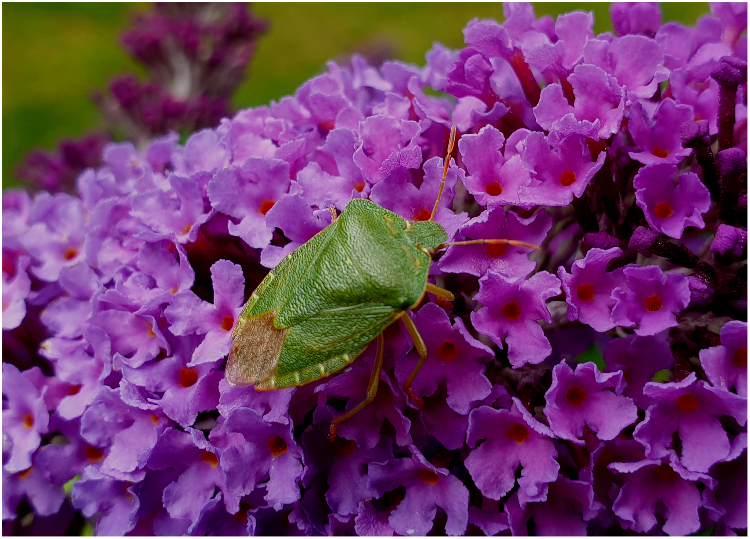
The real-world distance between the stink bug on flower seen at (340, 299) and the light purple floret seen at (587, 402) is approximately 1.3 cm.
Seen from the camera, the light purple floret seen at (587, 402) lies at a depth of 4.1 cm.
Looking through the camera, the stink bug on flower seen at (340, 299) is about 4.2 cm away.
